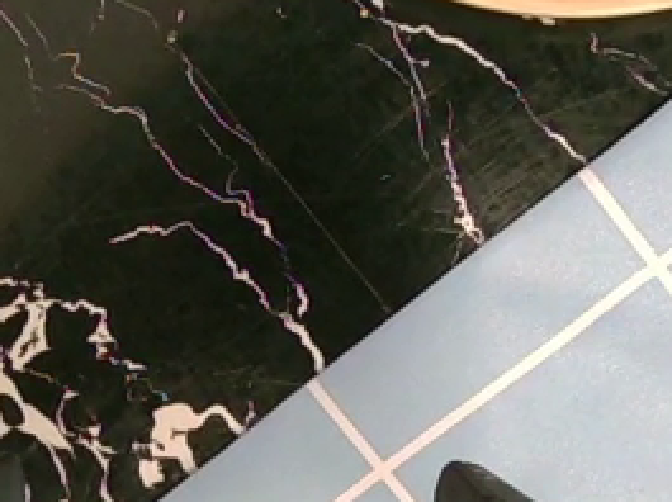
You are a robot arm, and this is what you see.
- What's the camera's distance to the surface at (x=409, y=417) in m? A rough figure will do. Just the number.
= 0.25
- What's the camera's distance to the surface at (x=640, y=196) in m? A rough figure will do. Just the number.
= 0.24
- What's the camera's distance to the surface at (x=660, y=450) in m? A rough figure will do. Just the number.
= 0.24
